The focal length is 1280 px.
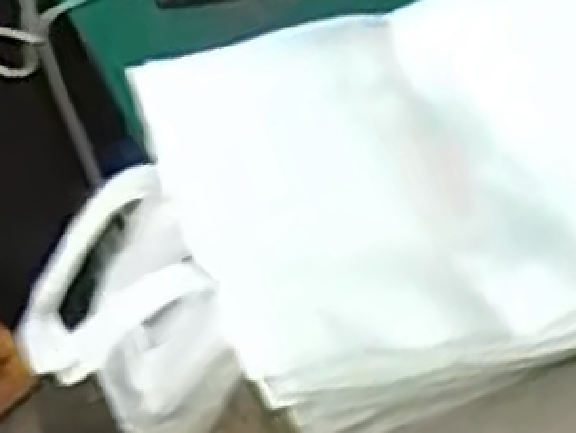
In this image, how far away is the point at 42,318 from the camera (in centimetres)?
85.8

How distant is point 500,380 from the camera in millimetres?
840

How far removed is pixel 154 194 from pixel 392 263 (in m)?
0.17

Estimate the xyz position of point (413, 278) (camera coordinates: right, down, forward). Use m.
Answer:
(0.081, 0.040, 0.825)

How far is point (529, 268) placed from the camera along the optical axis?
85.8 centimetres

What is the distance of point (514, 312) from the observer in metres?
0.81

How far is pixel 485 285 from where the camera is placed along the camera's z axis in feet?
2.70

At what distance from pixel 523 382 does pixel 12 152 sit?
616 millimetres

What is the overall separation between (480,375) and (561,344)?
2.17 inches

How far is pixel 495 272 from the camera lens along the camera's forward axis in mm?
840

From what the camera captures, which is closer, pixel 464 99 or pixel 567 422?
pixel 567 422

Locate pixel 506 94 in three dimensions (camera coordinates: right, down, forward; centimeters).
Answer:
(16.8, -9.4, 97.7)

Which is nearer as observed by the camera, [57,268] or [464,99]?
[57,268]

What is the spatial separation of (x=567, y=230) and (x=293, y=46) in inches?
9.61

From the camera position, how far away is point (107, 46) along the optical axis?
1.11 meters

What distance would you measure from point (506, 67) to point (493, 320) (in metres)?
0.26

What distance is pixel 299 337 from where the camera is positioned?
2.650 ft

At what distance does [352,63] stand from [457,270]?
0.707 ft

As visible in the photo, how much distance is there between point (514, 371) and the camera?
0.82m

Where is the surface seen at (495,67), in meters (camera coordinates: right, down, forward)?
(0.160, -0.115, 0.980)

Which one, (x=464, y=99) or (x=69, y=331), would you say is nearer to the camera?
(x=69, y=331)
